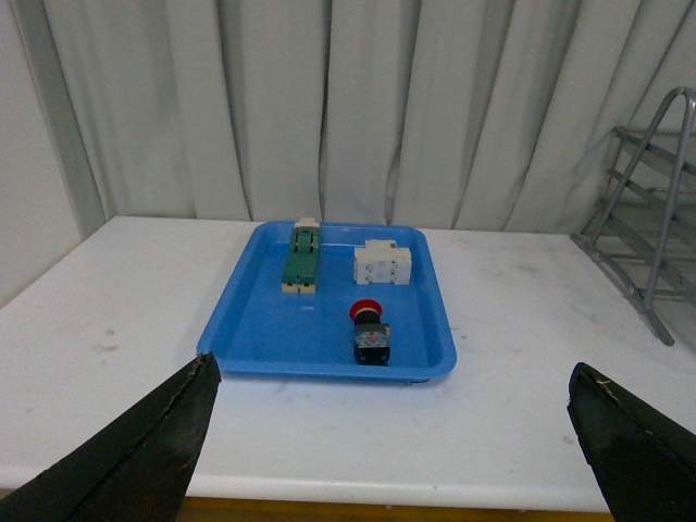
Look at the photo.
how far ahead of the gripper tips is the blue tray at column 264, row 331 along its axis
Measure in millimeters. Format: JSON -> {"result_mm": 326}
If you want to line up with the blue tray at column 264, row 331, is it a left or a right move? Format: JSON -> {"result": "left"}
